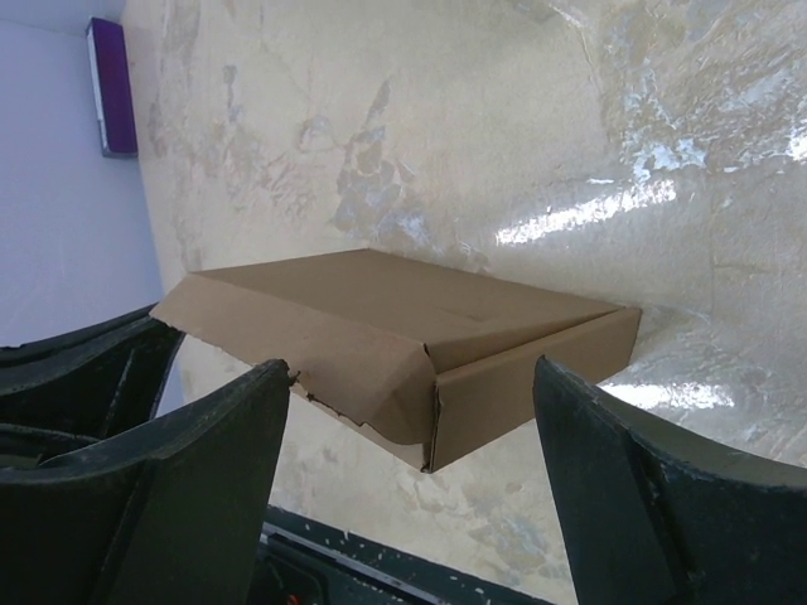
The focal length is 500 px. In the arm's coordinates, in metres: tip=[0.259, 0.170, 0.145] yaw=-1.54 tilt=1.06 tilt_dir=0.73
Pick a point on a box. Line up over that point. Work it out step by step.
Box: pixel (416, 352)
Going straight down, the gripper lands at: (408, 369)
Offset right in the picture ~ 0.004 m
Offset up in the picture ~ 0.006 m
Picture right, in the arm's axes = (cos(yaw), sin(yaw)) = (cos(-1.54), sin(-1.54)) = (0.031, -1.000)
Picture up, in the arm's axes = (-sin(yaw), cos(yaw)) = (1.000, 0.031)
Move = offset right * picture right + offset up * picture up = 0.004 * (0.031, -1.000) + 0.006 * (1.000, 0.031) = (0.006, -0.004) m
Target = tip + move = (0.259, 0.170) + (0.006, -0.004) = (0.265, 0.166) m
Distance to move = sqrt(0.006**2 + (-0.004)**2) = 0.007 m
Lined up before moving (within 0.02 m)? 0.007 < 0.02, so yes
